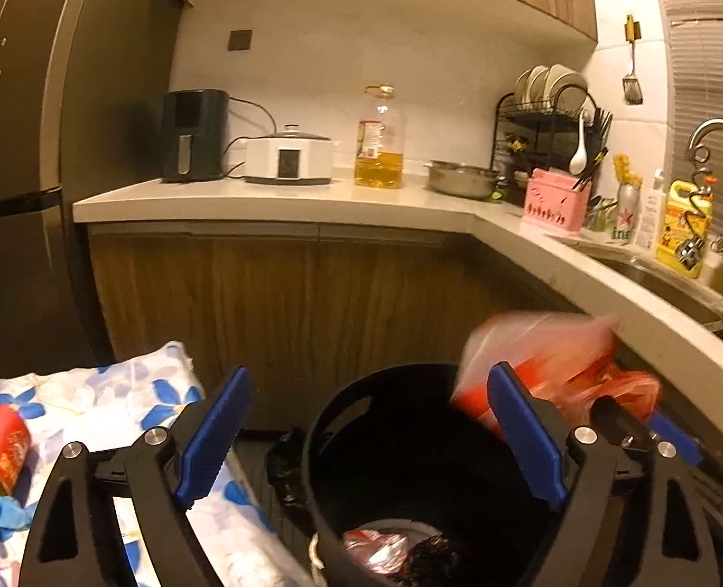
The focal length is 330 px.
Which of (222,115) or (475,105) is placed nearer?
(222,115)

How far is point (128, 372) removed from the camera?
33.6cm

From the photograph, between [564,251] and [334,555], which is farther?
[564,251]

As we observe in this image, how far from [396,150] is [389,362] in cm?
64.1

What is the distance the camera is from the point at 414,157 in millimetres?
1163

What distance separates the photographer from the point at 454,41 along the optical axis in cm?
97.0

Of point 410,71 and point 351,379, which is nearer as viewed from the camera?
point 351,379

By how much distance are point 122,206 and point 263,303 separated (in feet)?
1.363

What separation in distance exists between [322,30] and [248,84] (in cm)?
34.4

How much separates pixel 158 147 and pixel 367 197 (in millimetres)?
859

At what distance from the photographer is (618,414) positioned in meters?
0.114

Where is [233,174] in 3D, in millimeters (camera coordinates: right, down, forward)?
(-447, -410, 1024)

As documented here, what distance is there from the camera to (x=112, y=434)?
0.243 metres

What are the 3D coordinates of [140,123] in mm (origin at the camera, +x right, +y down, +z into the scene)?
(-738, -555, 790)

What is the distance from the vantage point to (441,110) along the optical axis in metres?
1.097

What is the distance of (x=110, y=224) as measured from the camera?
600 millimetres

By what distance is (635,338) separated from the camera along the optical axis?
263mm
